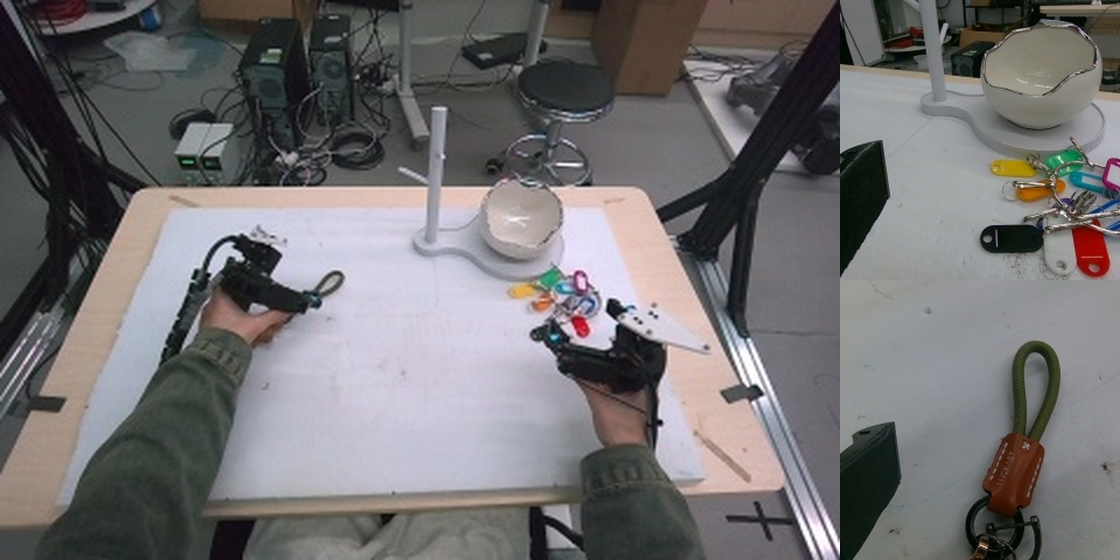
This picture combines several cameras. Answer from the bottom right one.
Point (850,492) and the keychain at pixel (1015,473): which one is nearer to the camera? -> Out of point (850,492) and the keychain at pixel (1015,473), closest to the camera is point (850,492).
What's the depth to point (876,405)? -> Relative to the camera, point (876,405) sits at a depth of 15.4 cm.
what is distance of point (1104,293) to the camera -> The distance between the camera and point (1104,293) comes out to 19.4 cm.
